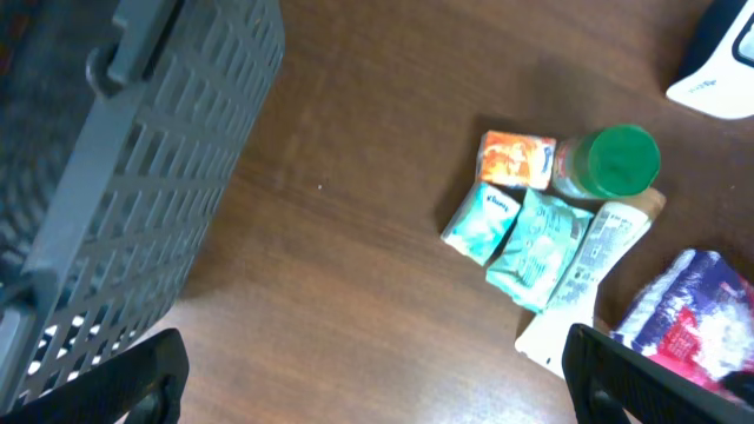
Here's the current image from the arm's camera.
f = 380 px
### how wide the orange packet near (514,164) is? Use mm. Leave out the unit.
75

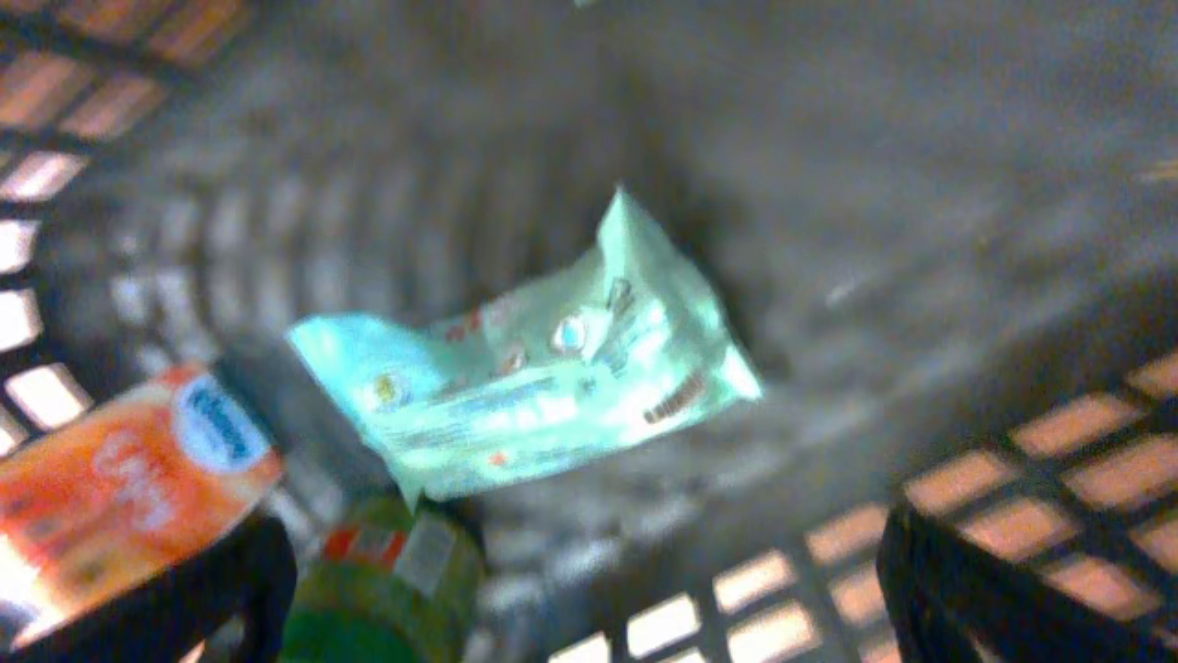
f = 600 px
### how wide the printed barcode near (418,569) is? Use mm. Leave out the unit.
15

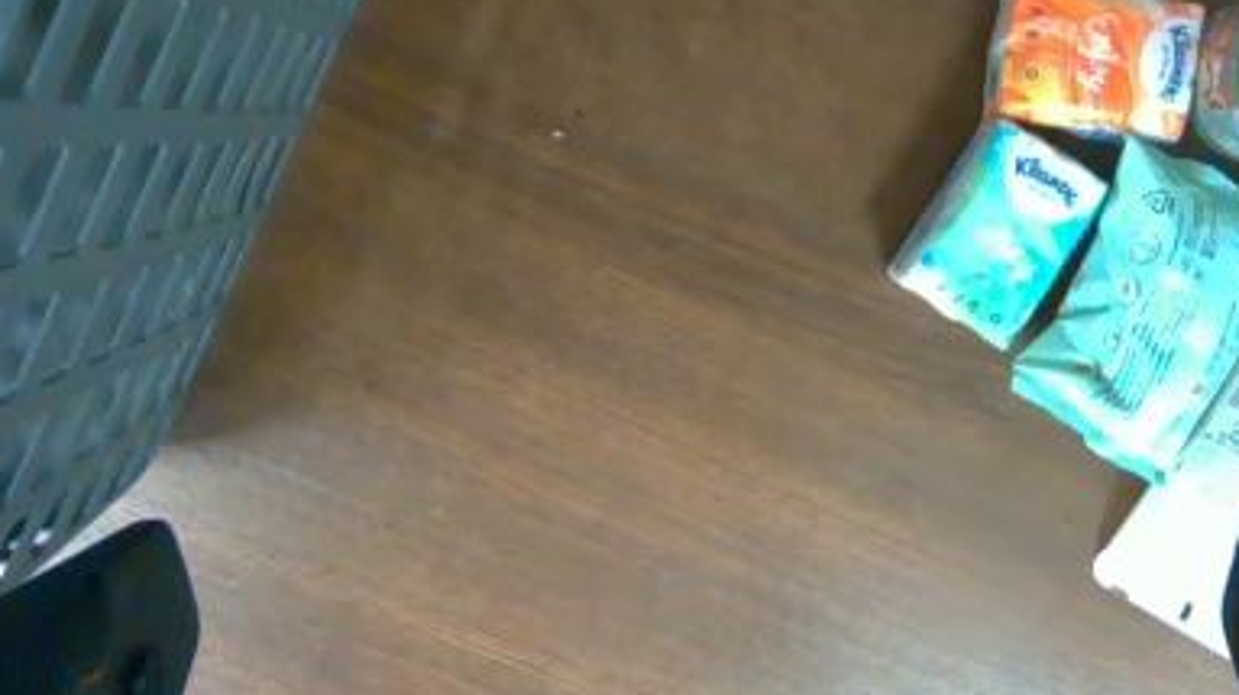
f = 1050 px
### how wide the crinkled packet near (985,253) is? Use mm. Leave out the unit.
52

